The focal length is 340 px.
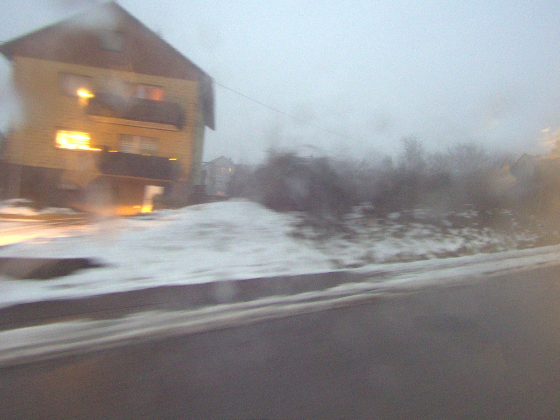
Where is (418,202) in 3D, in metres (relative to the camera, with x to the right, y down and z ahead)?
(5.28, -0.28, 13.46)

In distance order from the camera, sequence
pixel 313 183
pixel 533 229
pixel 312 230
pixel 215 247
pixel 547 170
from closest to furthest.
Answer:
1. pixel 215 247
2. pixel 312 230
3. pixel 313 183
4. pixel 533 229
5. pixel 547 170

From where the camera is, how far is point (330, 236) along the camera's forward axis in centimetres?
968

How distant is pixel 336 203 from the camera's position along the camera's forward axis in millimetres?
10284

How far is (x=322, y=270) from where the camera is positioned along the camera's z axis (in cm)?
810

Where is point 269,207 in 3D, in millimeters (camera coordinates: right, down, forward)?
(-333, -85, 10350)

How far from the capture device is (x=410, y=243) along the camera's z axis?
11.2 meters

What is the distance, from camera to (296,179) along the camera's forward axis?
34.4 feet

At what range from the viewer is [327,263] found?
8558 mm

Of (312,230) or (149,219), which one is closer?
(149,219)

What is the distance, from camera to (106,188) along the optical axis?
18.3 meters

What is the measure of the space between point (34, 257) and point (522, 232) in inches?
756

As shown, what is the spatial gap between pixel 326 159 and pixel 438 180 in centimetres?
632

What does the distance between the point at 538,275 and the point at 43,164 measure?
21286 mm

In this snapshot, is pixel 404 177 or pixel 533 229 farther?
pixel 533 229

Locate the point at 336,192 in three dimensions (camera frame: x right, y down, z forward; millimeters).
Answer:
(1792, -524, 11043)

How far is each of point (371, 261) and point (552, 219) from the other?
17687 mm

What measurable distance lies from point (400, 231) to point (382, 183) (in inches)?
71.3

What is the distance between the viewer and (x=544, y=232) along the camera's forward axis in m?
18.4

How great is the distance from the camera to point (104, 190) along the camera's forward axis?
60.2ft

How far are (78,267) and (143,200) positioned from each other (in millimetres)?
11631

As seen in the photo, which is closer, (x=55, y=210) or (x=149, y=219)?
(x=149, y=219)

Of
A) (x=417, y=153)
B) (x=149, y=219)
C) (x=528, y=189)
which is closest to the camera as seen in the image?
(x=149, y=219)
